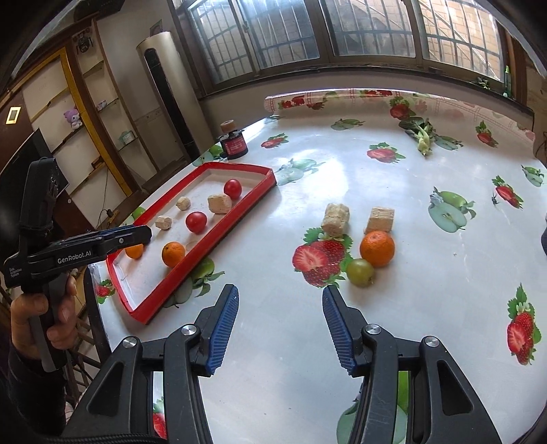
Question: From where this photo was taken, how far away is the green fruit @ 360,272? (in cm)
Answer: The z-distance from the camera to the green fruit @ 360,272 is 18.0 cm.

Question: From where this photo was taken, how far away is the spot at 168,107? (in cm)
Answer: The z-distance from the camera to the spot at 168,107 is 149.5 cm.

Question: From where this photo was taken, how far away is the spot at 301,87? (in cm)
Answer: The z-distance from the camera to the spot at 301,87 is 122.9 cm.

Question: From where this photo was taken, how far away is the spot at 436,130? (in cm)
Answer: The z-distance from the camera to the spot at 436,130 is 37.2 cm.

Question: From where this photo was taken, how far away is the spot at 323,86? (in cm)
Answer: The z-distance from the camera to the spot at 323,86 is 114.3 cm.

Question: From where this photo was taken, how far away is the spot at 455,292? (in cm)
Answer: The z-distance from the camera to the spot at 455,292 is 15.0 cm.

